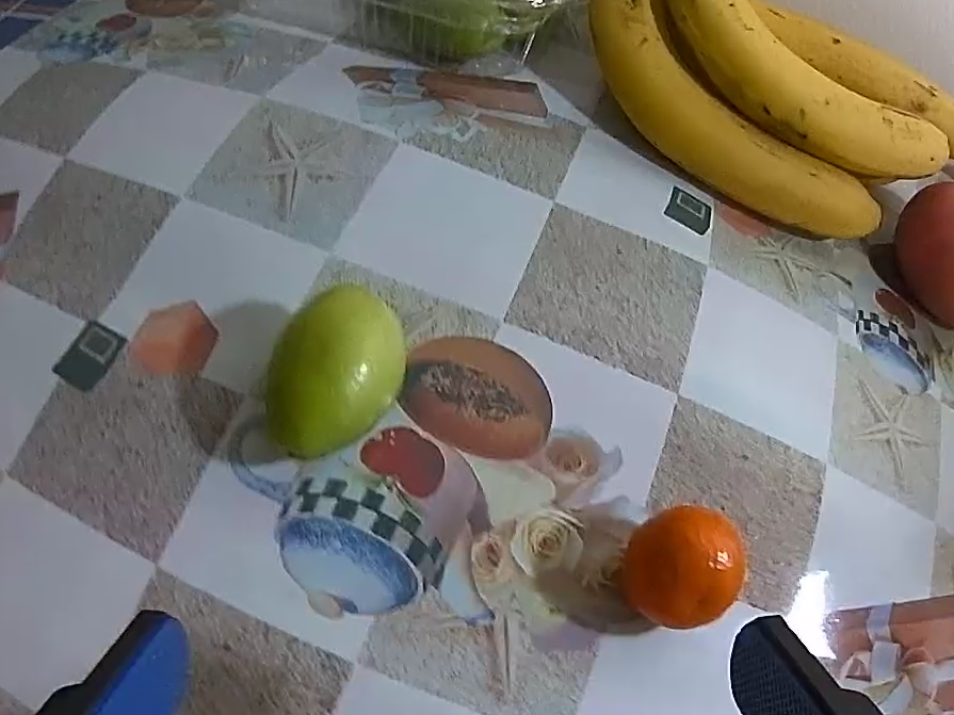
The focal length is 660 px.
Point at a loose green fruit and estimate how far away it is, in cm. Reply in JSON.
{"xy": [333, 370], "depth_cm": 17.7}
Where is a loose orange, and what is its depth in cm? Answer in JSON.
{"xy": [684, 565], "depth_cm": 16.9}
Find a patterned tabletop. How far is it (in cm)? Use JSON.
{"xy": [656, 271], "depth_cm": 24.2}
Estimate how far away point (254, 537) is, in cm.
18.9
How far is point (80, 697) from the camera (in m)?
0.077
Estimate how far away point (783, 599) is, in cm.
20.0
